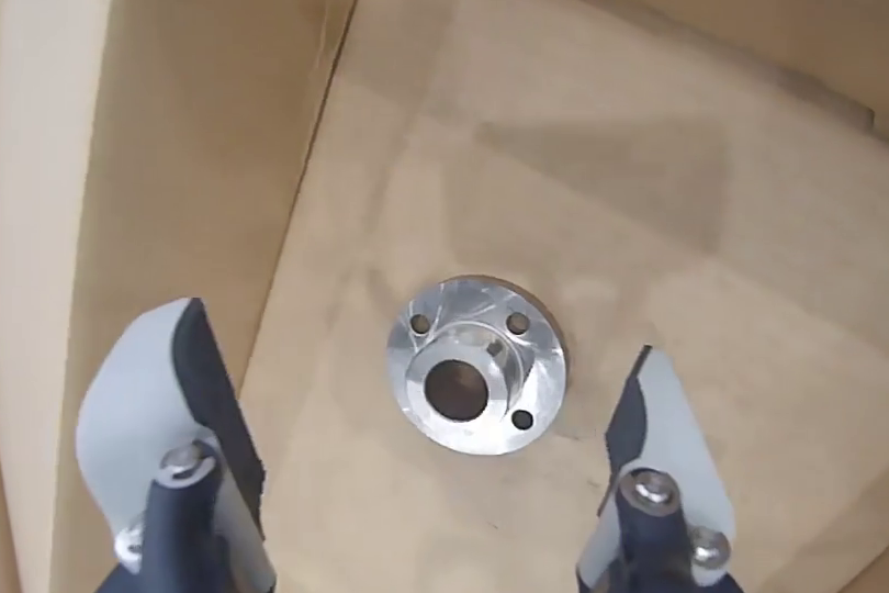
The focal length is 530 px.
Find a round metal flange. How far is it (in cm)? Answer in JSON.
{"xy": [474, 378], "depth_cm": 14.7}
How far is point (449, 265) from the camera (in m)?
0.16
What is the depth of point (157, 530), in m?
0.07
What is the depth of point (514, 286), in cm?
15.2
